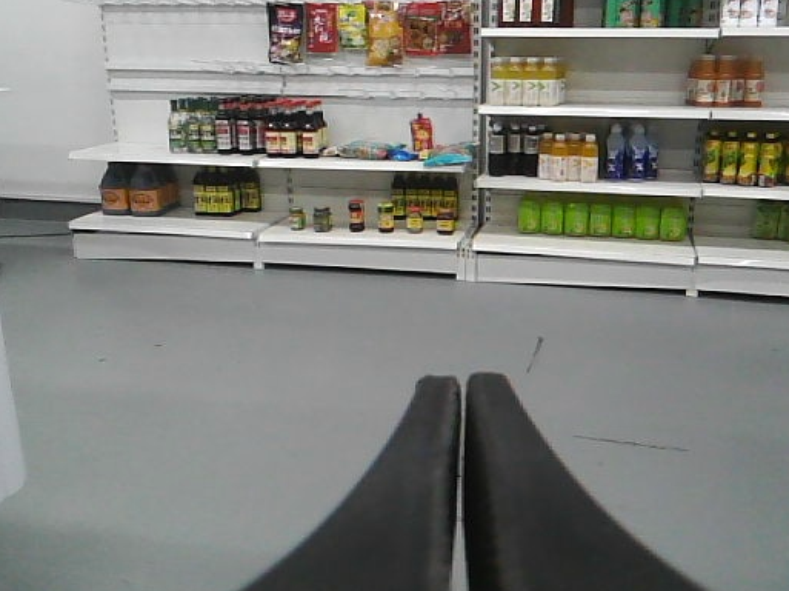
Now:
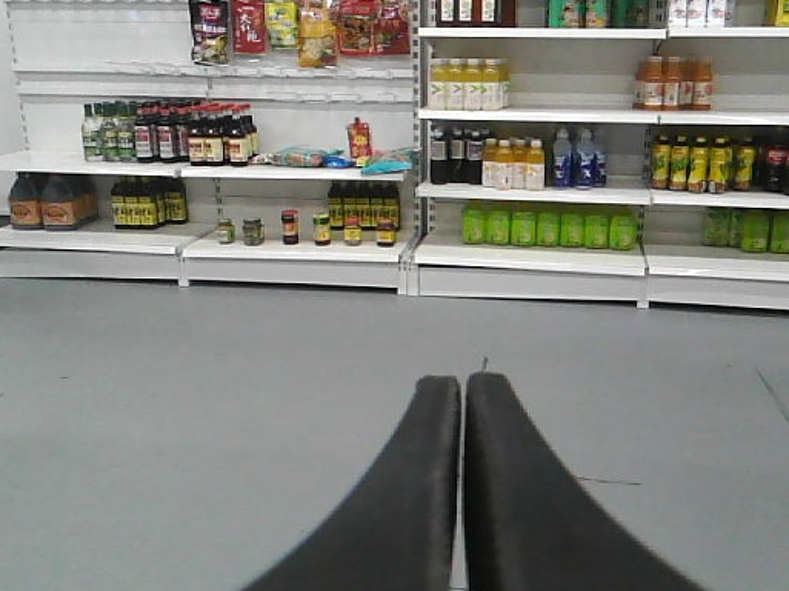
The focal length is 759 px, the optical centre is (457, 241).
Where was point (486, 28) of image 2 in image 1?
[545, 28]
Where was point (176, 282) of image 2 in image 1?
[251, 265]
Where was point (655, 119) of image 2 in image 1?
[707, 115]
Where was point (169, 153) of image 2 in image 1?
[247, 145]
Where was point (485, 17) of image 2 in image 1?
[544, 18]
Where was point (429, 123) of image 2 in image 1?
[488, 119]
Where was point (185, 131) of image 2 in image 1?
[262, 125]
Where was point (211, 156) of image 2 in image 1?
[286, 148]
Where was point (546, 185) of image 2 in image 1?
[599, 178]
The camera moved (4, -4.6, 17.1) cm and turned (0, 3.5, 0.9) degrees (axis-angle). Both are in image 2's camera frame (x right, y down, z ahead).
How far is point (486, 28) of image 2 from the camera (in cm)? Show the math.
In image 1: (545, 28)
Lens distortion: small
Corrected for the turn = (545, 28) rotated by (0, -3.5, -0.9) degrees = (495, 28)
Disparity in x = 495 − 486 = 9 px, too small to triangulate
Depth by eye ≈ 269.5 cm
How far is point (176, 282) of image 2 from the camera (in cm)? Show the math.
In image 1: (251, 265)
Lens distortion: small
Corrected for the turn = (251, 265) rotated by (0, -3.5, -0.9) degrees = (201, 269)
Disparity in x = 201 − 176 = 25 px
Pixels from centre = 201 − 457 = -256 px
Depth = (focal length × move right − pixels from centre × move ahead) ÷ disparity = (759 × 4 − (-256) × 17.1) ÷ 25 = (3036 − (-4377.6)) ÷ 25 = 7413.6 ÷ 25 = 296.5 cm
